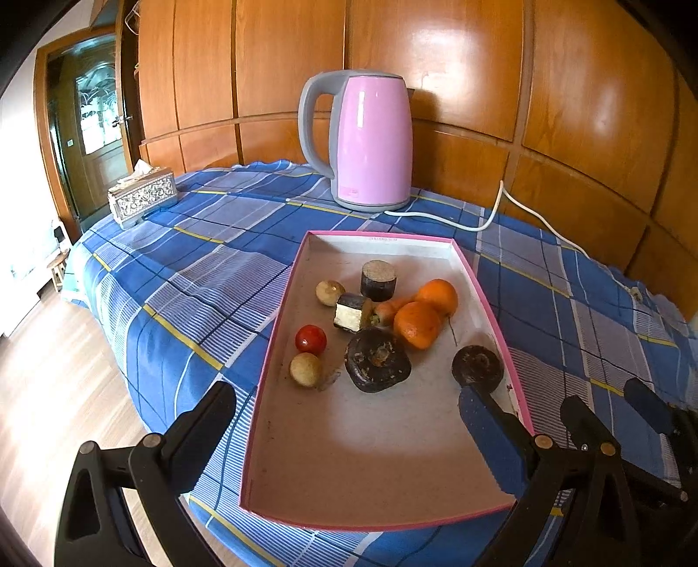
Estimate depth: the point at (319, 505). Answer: 13.3 centimeters.
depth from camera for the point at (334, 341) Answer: 23.1 centimeters.
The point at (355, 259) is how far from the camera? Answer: 32.3 centimeters.
